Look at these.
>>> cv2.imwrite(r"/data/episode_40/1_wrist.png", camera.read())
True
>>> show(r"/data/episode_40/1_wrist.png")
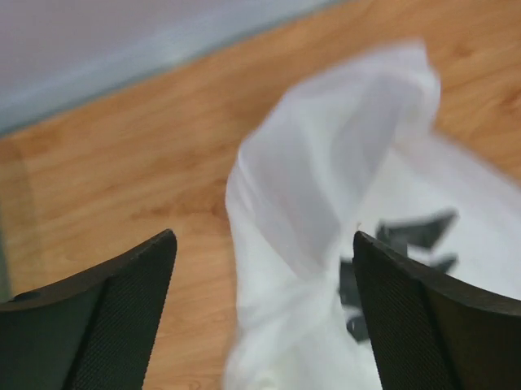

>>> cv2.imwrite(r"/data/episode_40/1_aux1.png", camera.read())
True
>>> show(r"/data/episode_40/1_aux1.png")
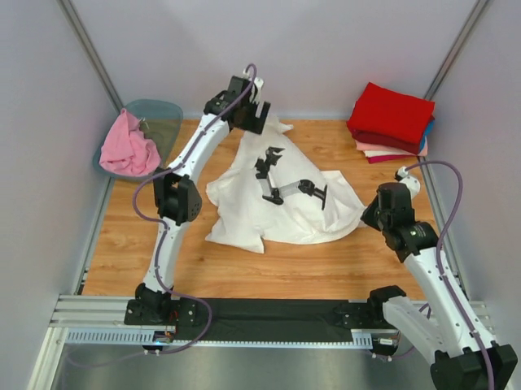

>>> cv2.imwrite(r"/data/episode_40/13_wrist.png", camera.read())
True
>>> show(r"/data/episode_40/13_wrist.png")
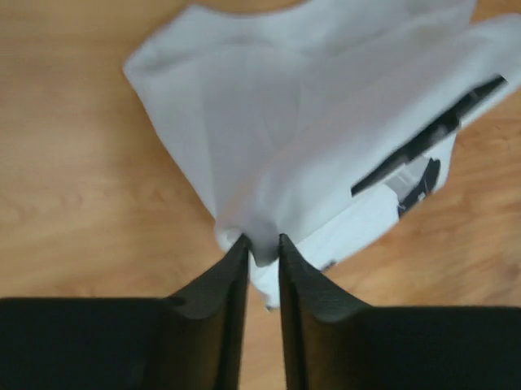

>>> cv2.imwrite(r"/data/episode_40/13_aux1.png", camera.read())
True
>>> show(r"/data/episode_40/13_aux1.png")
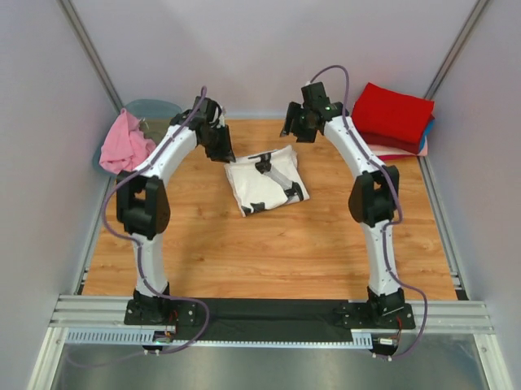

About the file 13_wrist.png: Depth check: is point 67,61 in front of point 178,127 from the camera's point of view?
yes

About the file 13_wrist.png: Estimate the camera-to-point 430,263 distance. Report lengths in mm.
about 427 mm

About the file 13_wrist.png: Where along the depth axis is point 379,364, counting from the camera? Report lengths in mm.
about 29 mm

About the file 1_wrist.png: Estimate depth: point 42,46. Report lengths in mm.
about 277 mm

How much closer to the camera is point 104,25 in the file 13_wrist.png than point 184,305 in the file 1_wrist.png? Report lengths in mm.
143 mm

